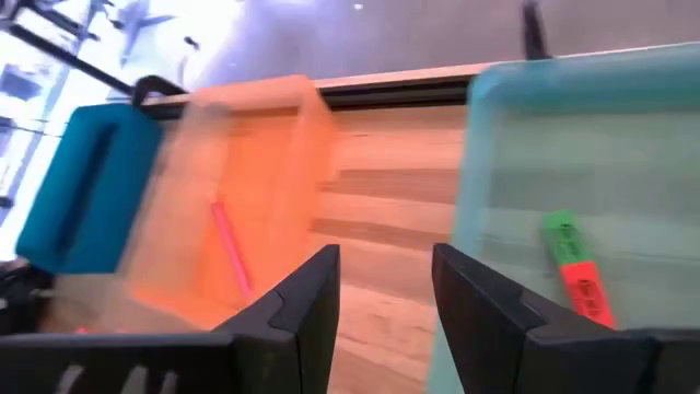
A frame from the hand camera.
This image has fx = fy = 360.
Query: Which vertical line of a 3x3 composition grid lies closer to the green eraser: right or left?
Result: right
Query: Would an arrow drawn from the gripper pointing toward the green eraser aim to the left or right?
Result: right
